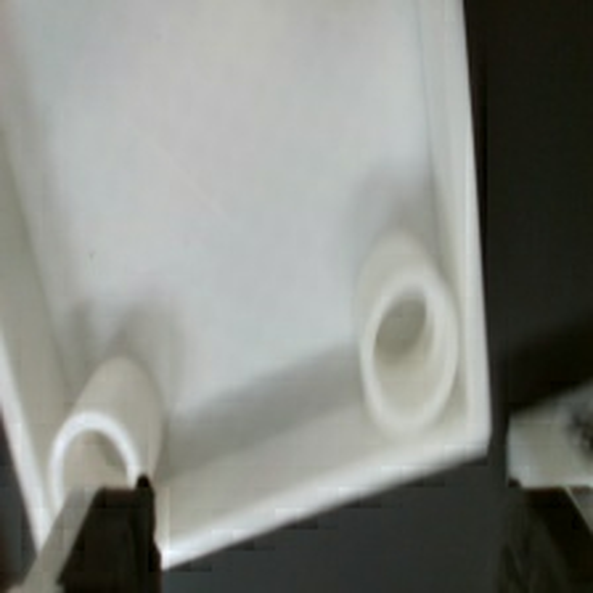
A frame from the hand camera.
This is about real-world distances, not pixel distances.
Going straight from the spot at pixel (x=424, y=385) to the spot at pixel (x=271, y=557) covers 8.4 cm.
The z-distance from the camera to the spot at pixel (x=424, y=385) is 16.9 cm.
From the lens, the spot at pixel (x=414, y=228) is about 16.8 cm away.
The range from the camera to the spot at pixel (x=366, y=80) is 15.8 cm.
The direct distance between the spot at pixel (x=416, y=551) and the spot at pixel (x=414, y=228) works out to 8.8 cm.
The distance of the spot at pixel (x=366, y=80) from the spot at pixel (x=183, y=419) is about 10.9 cm.
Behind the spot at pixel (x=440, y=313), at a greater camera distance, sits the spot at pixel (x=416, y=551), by 3.2 cm.
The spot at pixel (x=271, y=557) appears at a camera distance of 19.4 cm.
